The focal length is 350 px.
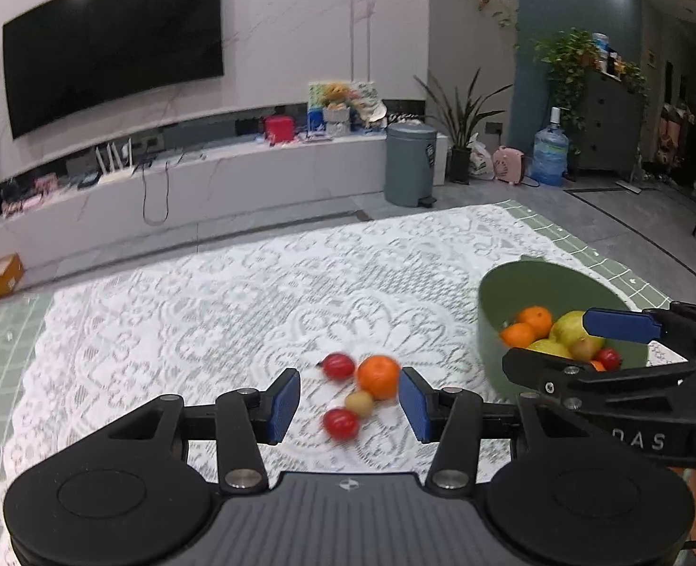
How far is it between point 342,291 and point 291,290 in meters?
0.069

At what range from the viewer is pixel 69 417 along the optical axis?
11.01 inches

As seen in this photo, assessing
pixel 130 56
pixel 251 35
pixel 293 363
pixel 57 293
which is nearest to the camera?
pixel 293 363

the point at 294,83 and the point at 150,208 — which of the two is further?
the point at 294,83

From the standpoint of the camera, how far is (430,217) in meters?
0.673

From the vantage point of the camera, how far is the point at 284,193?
1.738 m

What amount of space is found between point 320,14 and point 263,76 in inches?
18.52

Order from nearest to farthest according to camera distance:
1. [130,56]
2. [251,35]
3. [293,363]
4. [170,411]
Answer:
[170,411] < [293,363] < [130,56] < [251,35]

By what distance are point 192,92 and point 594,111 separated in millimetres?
2861

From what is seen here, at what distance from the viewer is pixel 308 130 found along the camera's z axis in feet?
5.972

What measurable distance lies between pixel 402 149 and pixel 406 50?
0.755 m

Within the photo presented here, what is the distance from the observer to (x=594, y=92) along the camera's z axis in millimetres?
1983

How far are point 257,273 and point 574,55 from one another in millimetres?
2857

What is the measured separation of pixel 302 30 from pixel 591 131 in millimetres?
2312

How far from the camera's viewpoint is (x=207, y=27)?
4.161 ft

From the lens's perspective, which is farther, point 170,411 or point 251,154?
point 251,154

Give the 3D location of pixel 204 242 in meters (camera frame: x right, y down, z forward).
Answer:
(-0.641, -0.183, 1.488)

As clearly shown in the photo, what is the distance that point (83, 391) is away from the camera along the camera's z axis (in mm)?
312

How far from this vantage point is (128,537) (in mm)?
37

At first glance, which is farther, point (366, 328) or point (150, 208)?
point (150, 208)

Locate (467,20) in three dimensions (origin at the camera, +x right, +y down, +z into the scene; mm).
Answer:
(772, -1709, 1726)

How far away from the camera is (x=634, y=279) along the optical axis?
0.498m

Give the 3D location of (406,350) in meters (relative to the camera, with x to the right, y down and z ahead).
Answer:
(0.065, 0.074, 0.381)
